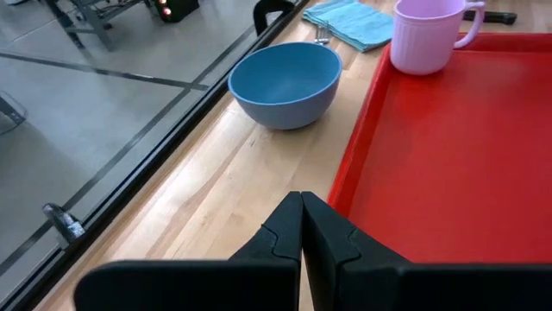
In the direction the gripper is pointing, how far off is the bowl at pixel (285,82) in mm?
359 millimetres in the pointing direction.
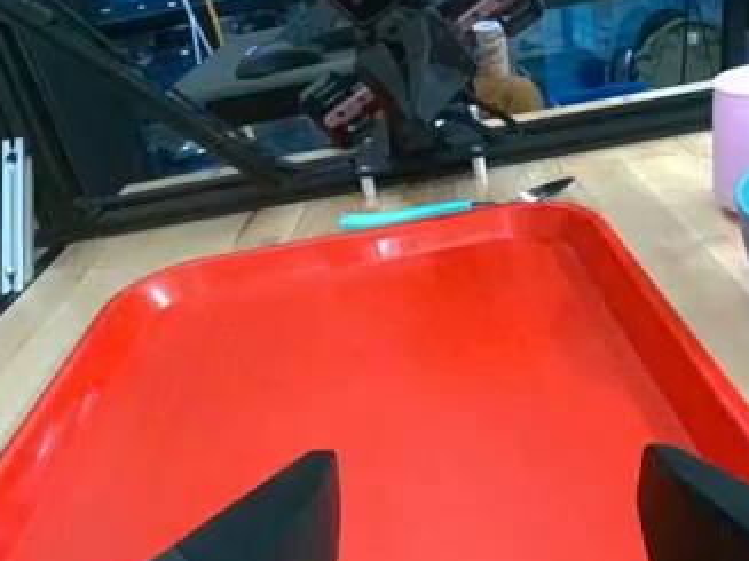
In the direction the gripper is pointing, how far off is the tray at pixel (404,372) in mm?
277 millimetres in the pointing direction.
